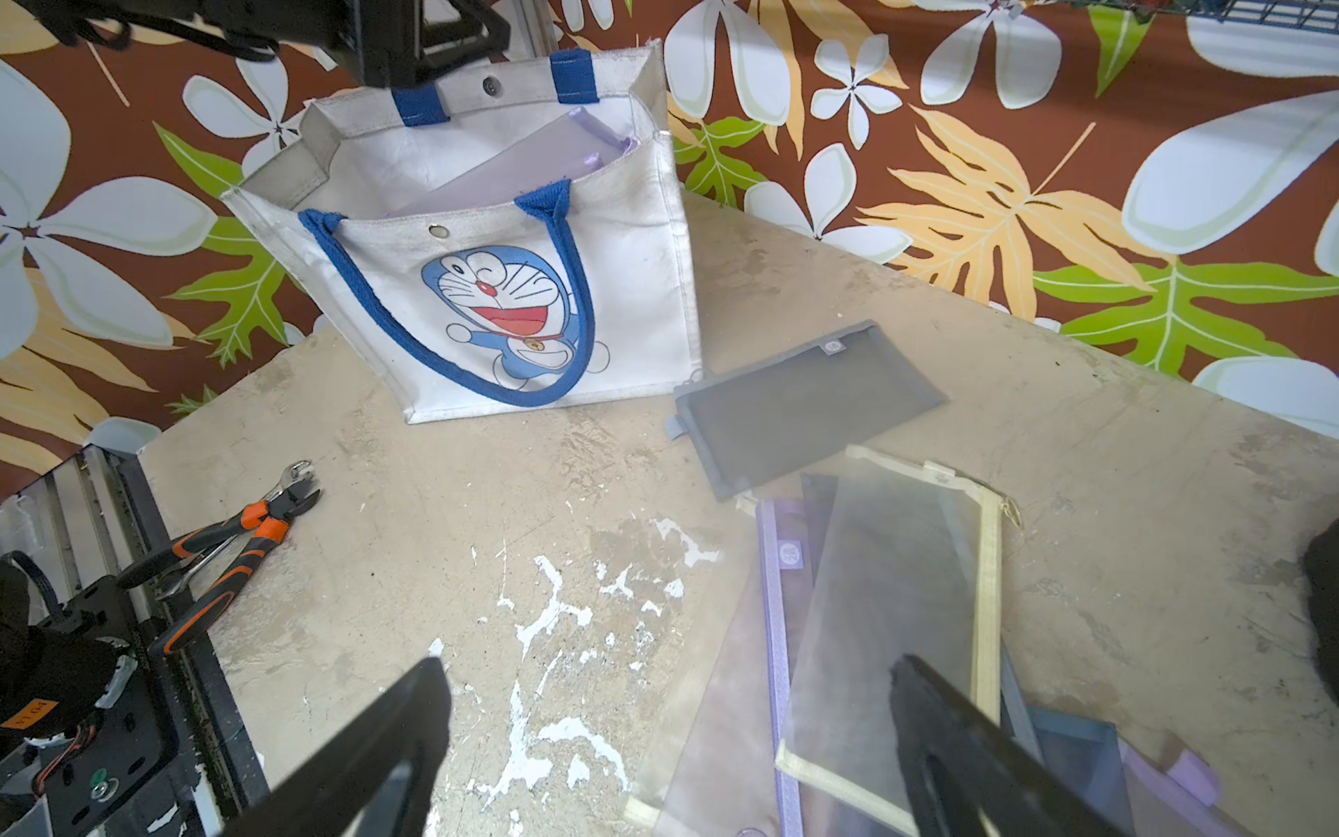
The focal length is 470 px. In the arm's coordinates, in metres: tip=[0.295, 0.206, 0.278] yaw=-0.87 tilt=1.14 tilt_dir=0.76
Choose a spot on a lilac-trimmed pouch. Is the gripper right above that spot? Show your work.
Lilac-trimmed pouch: at (779, 651)
Going straight down, the gripper lands at: (713, 778)
Gap right in the picture ≈ 0.049 m
Gap up in the picture ≈ 0.064 m
Picture right, in the arm's axes = (cos(yaw), sin(yaw)) = (cos(-0.87), sin(-0.87)) = (0.645, -0.764)
Picture up, in the arm's axes = (-sin(yaw), cos(yaw)) = (0.764, 0.645)
Move = gap right * picture right + gap up * picture up = 0.049 * (0.645, -0.764) + 0.064 * (0.764, 0.645) = (0.081, 0.004) m
Target = tip + move = (0.295, 0.206) + (0.081, 0.004) = (0.376, 0.210) m
Length of the move = sqrt(0.081^2 + 0.004^2) = 0.081 m
Lined up (within 0.02 m)? 0.081 >= 0.02, so no
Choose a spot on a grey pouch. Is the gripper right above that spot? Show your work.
Grey pouch: at (803, 405)
Going straight down, the gripper lands at: (713, 778)
Gap right in the picture ≈ 0.100 m
Gap up in the picture ≈ 0.270 m
Picture right, in the arm's axes = (cos(yaw), sin(yaw)) = (cos(-0.87), sin(-0.87)) = (0.645, -0.764)
Picture up, in the arm's axes = (-sin(yaw), cos(yaw)) = (0.764, 0.645)
Move = gap right * picture right + gap up * picture up = 0.100 * (0.645, -0.764) + 0.270 * (0.764, 0.645) = (0.271, 0.098) m
Target = tip + move = (0.295, 0.206) + (0.271, 0.098) = (0.566, 0.304) m
Length of the move = sqrt(0.271^2 + 0.098^2) = 0.288 m
Lined up (within 0.02 m)? 0.288 >= 0.02, so no
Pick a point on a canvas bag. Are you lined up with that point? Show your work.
Canvas bag: at (638, 290)
Going straight down, the gripper lands at: (713, 778)
Gap right in the picture ≈ -0.043 m
Gap up in the picture ≈ 0.299 m
Picture right, in the arm's axes = (cos(yaw), sin(yaw)) = (cos(-0.87), sin(-0.87)) = (0.645, -0.764)
Picture up, in the arm's axes = (-sin(yaw), cos(yaw)) = (0.764, 0.645)
Move = gap right * picture right + gap up * picture up = -0.043 * (0.645, -0.764) + 0.299 * (0.764, 0.645) = (0.201, 0.226) m
Target = tip + move = (0.295, 0.206) + (0.201, 0.226) = (0.496, 0.432) m
Length of the move = sqrt(0.201^2 + 0.226^2) = 0.302 m
Lined up (within 0.02 m)? 0.302 >= 0.02, so no
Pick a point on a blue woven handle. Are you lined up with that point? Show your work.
Blue woven handle: at (579, 290)
Going straight down, the gripper lands at: (713, 778)
Gap right in the picture ≈ -0.076 m
Gap up in the picture ≈ 0.254 m
Picture right, in the arm's axes = (cos(yaw), sin(yaw)) = (cos(-0.87), sin(-0.87)) = (0.645, -0.764)
Picture up, in the arm's axes = (-sin(yaw), cos(yaw)) = (0.764, 0.645)
Move = gap right * picture right + gap up * picture up = -0.076 * (0.645, -0.764) + 0.254 * (0.764, 0.645) = (0.145, 0.222) m
Target = tip + move = (0.295, 0.206) + (0.145, 0.222) = (0.440, 0.428) m
Length of the move = sqrt(0.145^2 + 0.222^2) = 0.265 m
Lined up (within 0.02 m)? 0.265 >= 0.02, so no
